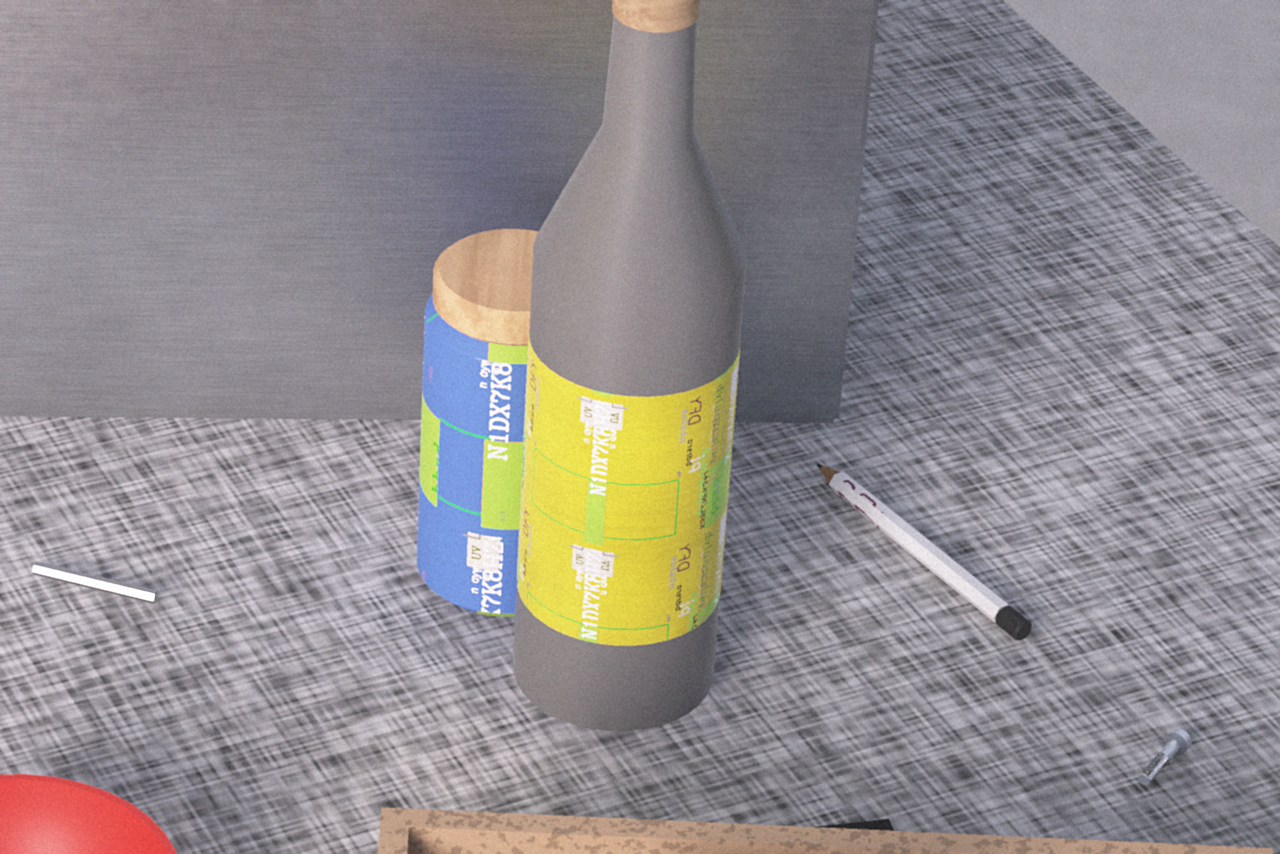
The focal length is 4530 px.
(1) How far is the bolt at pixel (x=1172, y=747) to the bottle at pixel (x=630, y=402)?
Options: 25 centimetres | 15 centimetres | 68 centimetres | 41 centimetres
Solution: 25 centimetres
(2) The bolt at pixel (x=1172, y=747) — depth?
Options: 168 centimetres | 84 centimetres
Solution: 168 centimetres
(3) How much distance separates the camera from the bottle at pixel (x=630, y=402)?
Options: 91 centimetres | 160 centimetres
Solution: 160 centimetres
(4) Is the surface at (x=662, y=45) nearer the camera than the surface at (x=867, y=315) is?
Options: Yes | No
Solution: Yes
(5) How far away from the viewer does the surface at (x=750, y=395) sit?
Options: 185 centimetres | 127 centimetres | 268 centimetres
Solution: 185 centimetres
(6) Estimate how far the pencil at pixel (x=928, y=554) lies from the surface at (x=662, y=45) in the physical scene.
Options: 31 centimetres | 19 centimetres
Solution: 31 centimetres
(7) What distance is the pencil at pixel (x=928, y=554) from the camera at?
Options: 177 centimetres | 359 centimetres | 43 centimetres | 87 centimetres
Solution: 177 centimetres
